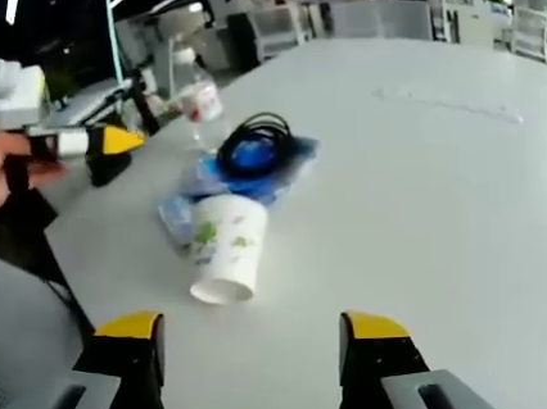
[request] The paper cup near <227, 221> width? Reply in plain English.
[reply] Something like 58 millimeters.
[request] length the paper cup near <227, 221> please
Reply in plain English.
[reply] 97 millimeters, roughly.
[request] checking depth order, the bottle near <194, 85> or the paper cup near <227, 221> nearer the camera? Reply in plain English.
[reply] It looks like the paper cup is nearer.
